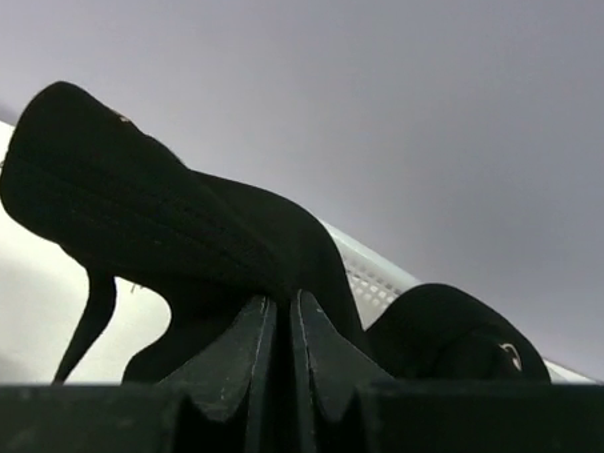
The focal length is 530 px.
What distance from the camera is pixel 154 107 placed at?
1.722 ft

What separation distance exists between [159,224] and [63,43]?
0.437 metres

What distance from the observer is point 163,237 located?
5.55 inches

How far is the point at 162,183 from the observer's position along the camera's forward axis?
145mm

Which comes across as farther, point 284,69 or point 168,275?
point 284,69

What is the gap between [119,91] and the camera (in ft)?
1.710

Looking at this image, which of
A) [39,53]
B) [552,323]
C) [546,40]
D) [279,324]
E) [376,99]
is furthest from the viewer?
[552,323]

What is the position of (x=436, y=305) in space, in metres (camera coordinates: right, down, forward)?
(0.125, 0.074, 0.494)

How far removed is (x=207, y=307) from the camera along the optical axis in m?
0.148

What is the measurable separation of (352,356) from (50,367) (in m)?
0.484

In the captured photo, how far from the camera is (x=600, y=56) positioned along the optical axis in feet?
1.136

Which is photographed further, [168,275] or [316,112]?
[316,112]

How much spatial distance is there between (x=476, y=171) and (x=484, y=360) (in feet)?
0.522

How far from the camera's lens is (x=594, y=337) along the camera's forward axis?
1.956 ft

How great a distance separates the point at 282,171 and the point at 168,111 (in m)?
0.129

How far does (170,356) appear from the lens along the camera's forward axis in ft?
0.495

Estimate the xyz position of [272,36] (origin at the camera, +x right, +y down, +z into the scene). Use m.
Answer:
(-0.023, -0.150, 0.413)

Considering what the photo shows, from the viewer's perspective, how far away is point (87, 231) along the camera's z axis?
145 mm

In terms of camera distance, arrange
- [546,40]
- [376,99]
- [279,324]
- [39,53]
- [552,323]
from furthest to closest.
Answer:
1. [552,323]
2. [39,53]
3. [376,99]
4. [546,40]
5. [279,324]

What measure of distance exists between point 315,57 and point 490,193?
198 millimetres

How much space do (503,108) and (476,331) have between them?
187mm

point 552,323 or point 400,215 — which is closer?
point 400,215

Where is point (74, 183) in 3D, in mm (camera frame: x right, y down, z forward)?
(-63, -12, 142)
